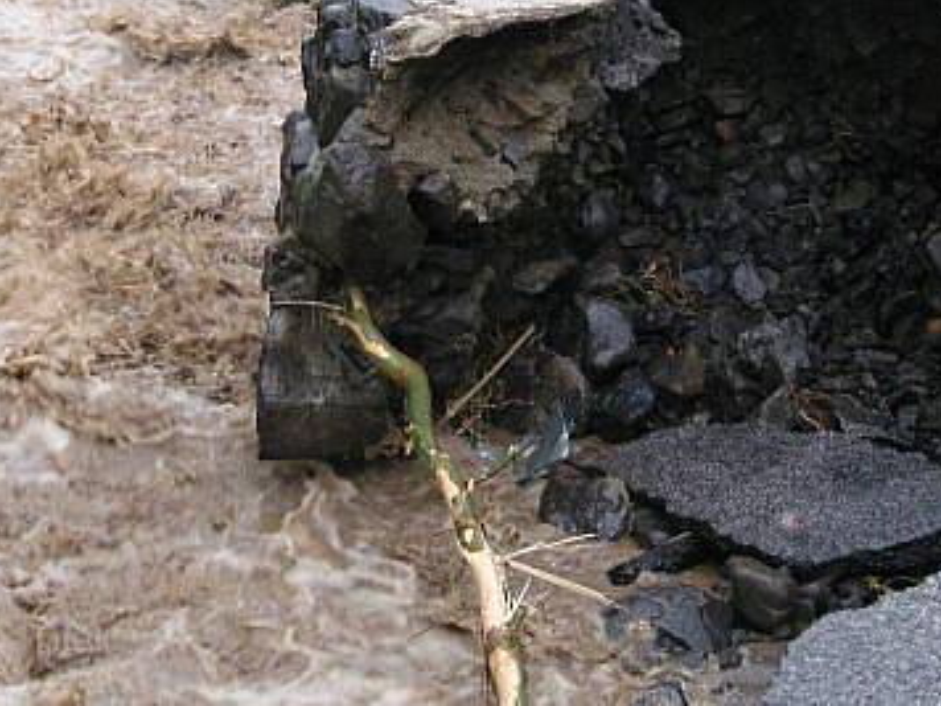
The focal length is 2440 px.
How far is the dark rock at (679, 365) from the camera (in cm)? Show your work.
Edges: (686, 339), (686, 399)
Real size ≈ 17.9 cm
Apparent size = 399 - 339 = 60 px
Depth = focal length · real size / apparent size = 2440 · 17.9 / 60 = 727.9 cm
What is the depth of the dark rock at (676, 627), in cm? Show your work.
Edges: (607, 611), (731, 647)
Real size ≈ 32.5 cm
Apparent size = √((731 - 607)² + (647 - 611)²) = 129 px
Depth = focal length · real size / apparent size = 2440 · 32.5 / 129 = 614.7 cm
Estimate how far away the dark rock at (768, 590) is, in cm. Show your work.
Edges: (729, 599), (810, 599)
Real size ≈ 20.0 cm
Apparent size = 810 - 729 = 81 px
Depth = focal length · real size / apparent size = 2440 · 20.0 / 81 = 602.5 cm
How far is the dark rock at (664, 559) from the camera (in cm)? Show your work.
Edges: (606, 574), (706, 543)
Real size ≈ 27.5 cm
Apparent size = √((706 - 606)² + (574 - 543)²) = 105 px
Depth = focal length · real size / apparent size = 2440 · 27.5 / 105 = 639.0 cm
